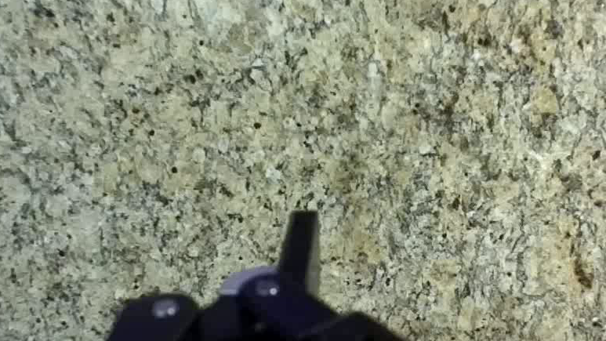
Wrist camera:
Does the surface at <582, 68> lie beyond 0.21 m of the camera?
yep
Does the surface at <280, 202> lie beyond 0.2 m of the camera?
yep
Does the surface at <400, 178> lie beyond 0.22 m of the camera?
yep
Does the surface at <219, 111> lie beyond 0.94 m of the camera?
nope
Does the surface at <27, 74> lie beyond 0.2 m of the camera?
yep
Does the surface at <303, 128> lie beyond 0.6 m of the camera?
nope
